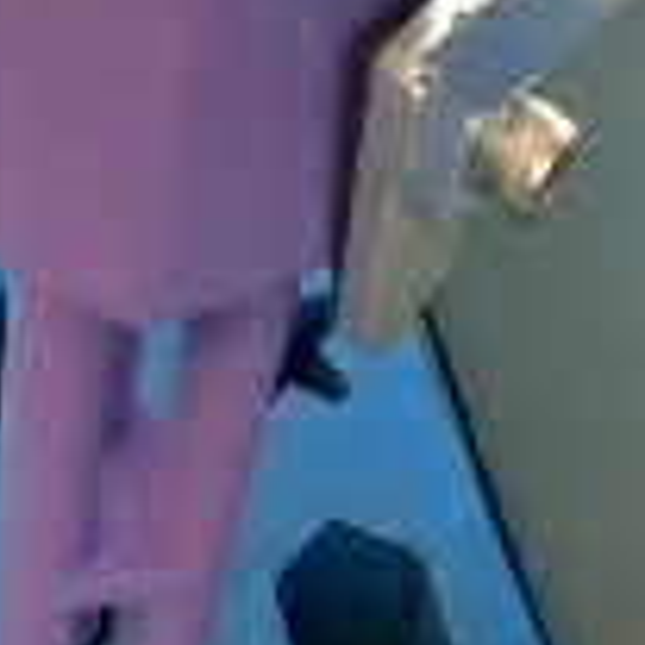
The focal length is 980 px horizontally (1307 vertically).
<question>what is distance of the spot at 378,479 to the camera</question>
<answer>Approximately 10.3 in.</answer>
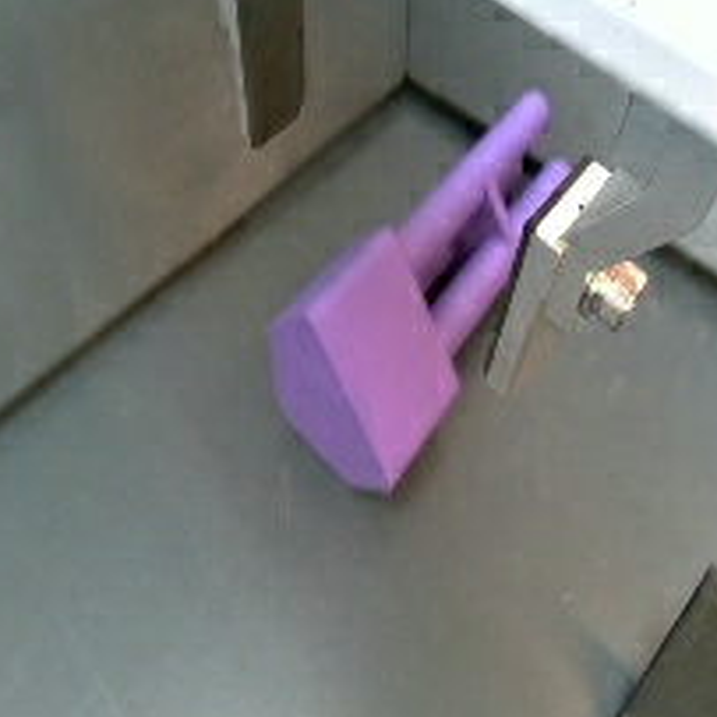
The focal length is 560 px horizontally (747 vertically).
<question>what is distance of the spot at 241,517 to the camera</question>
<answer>Approximately 7.7 in.</answer>
